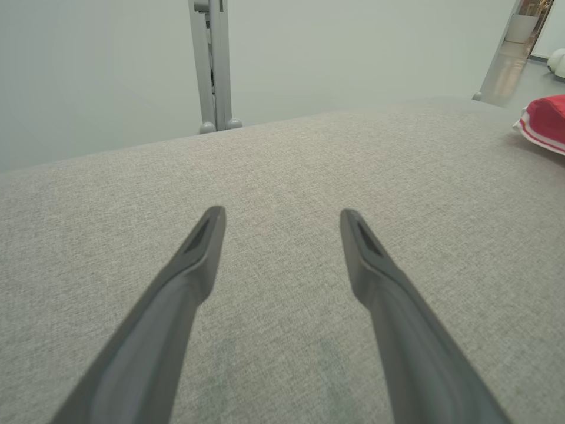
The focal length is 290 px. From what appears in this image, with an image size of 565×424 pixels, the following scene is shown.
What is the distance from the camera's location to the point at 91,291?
0.505 feet

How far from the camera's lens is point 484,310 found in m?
0.165

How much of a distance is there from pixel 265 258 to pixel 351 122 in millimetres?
269

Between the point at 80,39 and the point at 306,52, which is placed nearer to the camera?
the point at 80,39

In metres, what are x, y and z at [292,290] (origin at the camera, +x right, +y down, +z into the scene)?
(0.006, 0.044, 0.164)

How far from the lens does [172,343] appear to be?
0.217 ft

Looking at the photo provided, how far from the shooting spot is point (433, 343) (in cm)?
6.4

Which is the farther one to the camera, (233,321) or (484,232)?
(484,232)

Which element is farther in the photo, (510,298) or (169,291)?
(510,298)

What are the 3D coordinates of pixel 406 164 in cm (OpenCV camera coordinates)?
(12.3, -4.8, 28.7)

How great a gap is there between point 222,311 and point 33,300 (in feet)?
0.337

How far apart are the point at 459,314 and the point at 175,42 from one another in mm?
645

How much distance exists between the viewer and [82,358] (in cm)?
12.7

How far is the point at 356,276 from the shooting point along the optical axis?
0.090 meters

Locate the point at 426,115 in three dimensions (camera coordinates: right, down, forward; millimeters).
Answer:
(214, -143, 425)

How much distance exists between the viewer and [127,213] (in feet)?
0.673

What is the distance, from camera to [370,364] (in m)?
0.137

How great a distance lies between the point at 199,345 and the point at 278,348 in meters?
0.038

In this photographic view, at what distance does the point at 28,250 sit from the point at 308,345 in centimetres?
18.1

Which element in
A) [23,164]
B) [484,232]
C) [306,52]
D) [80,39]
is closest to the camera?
[484,232]

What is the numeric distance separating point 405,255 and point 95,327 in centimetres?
18.3

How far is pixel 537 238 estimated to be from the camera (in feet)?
0.709

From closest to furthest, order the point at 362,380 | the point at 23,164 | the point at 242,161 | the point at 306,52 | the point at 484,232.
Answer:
the point at 362,380 → the point at 484,232 → the point at 242,161 → the point at 23,164 → the point at 306,52
